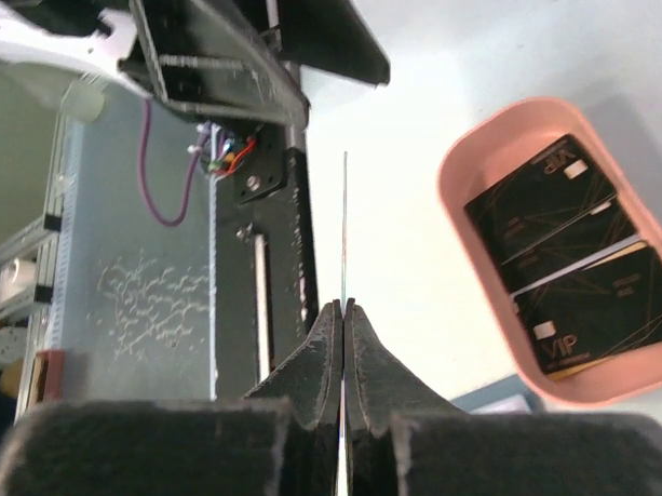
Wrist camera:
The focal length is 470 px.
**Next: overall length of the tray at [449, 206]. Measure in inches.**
Judging from the image, the tray at [449, 206] is about 7.5 inches long.

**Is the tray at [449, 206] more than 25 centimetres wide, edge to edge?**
No

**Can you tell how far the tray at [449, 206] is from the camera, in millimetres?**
The tray at [449, 206] has a depth from the camera of 325 millimetres.

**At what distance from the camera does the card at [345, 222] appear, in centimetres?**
Along the camera's viewing axis, the card at [345, 222] is 42.1 centimetres out.

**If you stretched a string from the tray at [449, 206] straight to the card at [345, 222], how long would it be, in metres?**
The estimated distance from the card at [345, 222] to the tray at [449, 206] is 0.121 metres.

